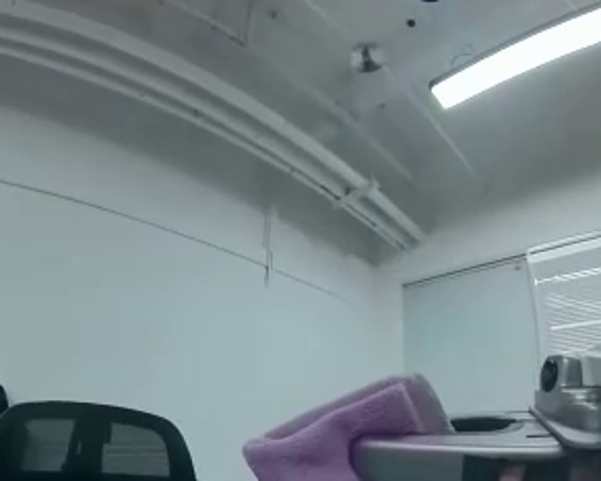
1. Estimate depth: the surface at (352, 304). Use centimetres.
approximately 272.0 cm
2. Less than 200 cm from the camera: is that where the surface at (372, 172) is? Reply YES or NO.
NO
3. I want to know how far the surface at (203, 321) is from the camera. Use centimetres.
approximately 169.4 cm
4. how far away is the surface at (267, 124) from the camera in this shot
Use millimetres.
approximately 1918 mm
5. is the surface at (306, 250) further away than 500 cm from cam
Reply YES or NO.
NO
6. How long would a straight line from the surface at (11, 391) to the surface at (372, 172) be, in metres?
approximately 3.132 m
